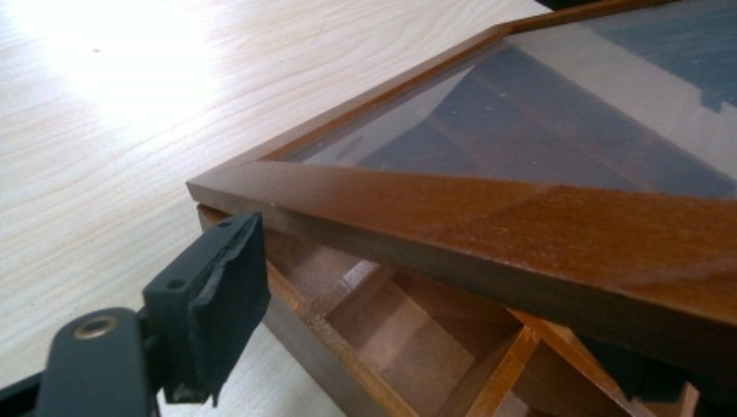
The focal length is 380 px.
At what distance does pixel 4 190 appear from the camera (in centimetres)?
19.6

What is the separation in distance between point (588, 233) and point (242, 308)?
63 mm

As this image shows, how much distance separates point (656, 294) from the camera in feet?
0.142

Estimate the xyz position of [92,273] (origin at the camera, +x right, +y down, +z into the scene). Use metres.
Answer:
(-0.133, 0.031, 0.180)

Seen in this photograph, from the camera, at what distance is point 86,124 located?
231 millimetres

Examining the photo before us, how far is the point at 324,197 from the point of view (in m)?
0.099

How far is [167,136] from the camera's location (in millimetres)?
238

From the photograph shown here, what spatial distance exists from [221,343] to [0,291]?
171 millimetres

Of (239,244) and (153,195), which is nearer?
(239,244)

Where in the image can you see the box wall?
[298, 336]

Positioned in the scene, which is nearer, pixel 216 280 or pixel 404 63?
pixel 216 280

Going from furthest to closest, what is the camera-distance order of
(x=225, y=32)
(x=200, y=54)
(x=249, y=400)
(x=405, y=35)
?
1. (x=405, y=35)
2. (x=225, y=32)
3. (x=200, y=54)
4. (x=249, y=400)

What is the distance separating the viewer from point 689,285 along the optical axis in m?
0.043

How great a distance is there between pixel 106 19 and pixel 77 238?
0.671 feet

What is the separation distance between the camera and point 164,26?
303 mm

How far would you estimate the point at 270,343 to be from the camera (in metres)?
0.177

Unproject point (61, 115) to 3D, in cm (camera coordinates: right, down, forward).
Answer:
(-19.0, -5.8, 23.1)

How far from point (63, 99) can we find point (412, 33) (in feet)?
0.965
